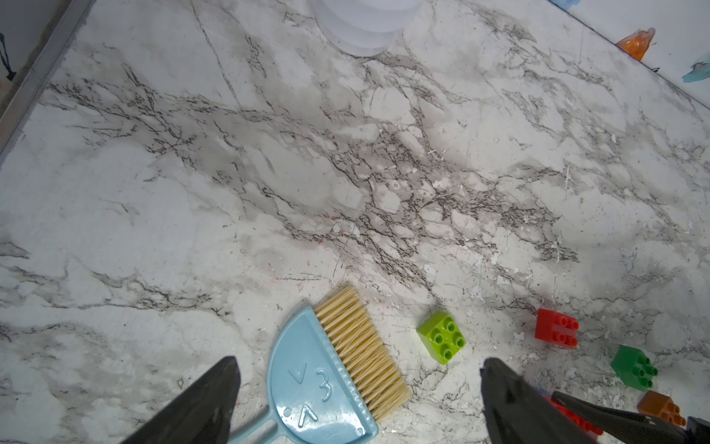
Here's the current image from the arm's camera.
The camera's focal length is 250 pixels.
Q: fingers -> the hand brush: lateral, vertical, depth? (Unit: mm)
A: 19 millimetres to the left, then 125 millimetres down, then 72 millimetres forward.
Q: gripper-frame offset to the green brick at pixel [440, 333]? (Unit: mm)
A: 75 millimetres to the right, then 97 millimetres down, then 100 millimetres forward.
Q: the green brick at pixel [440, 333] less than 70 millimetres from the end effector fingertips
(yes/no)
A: No.
